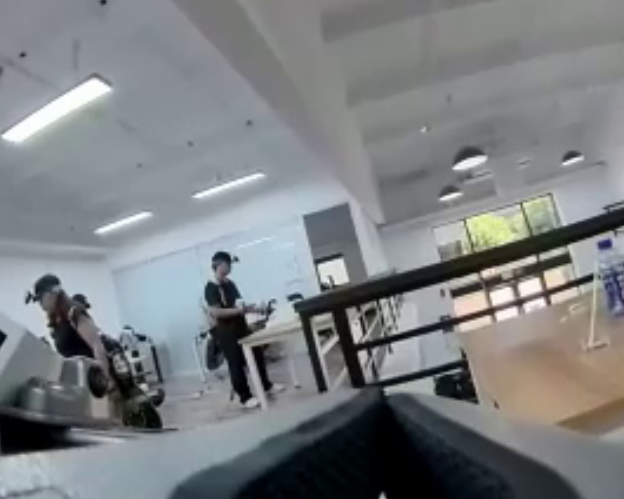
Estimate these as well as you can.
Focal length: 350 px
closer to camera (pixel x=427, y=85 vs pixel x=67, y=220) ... pixel x=427, y=85
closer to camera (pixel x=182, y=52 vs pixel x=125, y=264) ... pixel x=182, y=52
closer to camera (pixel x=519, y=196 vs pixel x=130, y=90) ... pixel x=130, y=90
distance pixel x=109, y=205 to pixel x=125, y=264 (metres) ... 1.13
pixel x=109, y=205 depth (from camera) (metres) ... 6.43
